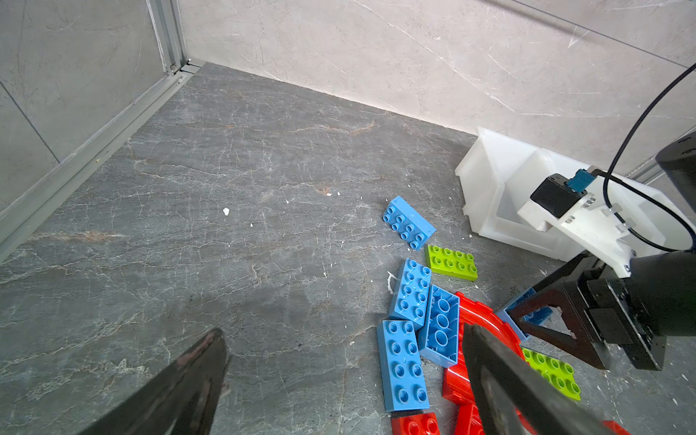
(1) width of the blue brick seen at (407,222)?
(A) 1.9 centimeters (B) 3.4 centimeters
Solution: (B) 3.4 centimeters
(2) Length of the blue brick seen at (407,222) (longest side)?
(A) 10.7 centimeters (B) 2.2 centimeters (C) 6.3 centimeters (D) 3.7 centimeters
Solution: (C) 6.3 centimeters
